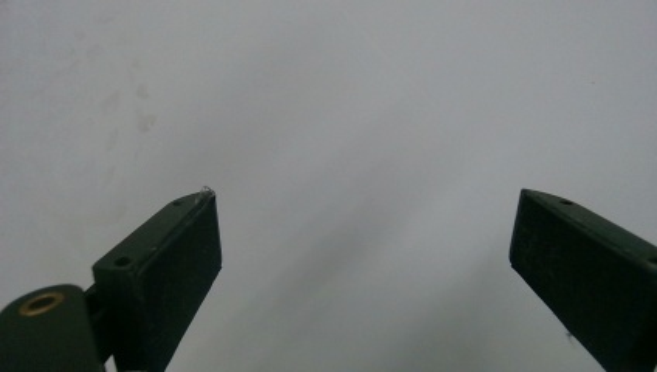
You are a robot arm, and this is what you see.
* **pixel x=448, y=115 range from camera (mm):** 178
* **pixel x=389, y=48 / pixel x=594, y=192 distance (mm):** 128
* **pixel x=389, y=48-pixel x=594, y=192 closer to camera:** pixel x=594, y=192
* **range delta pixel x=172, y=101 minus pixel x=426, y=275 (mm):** 45
